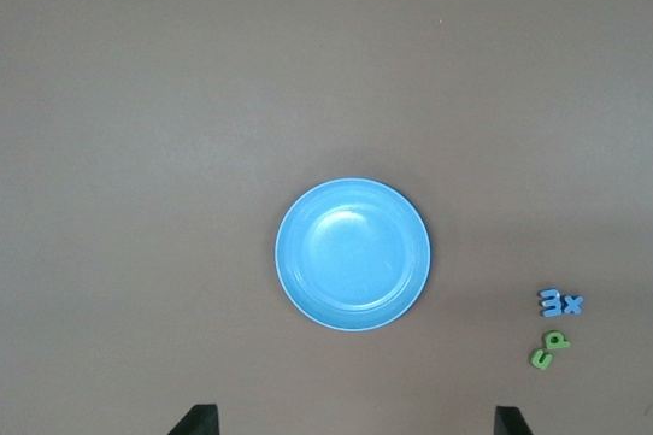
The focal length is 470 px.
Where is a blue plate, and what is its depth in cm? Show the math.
Location: (353, 245)
Endpoints: (275, 254), (429, 254)
Apparent span = 429 − 275 = 154 px
Physical span ≈ 19.9 cm
Depth = focal length × physical span / apparent span = 470 × 19.9 / 154 = 60.7 cm
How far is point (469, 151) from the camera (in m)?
0.608
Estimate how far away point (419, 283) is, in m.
0.608
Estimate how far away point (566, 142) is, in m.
0.606
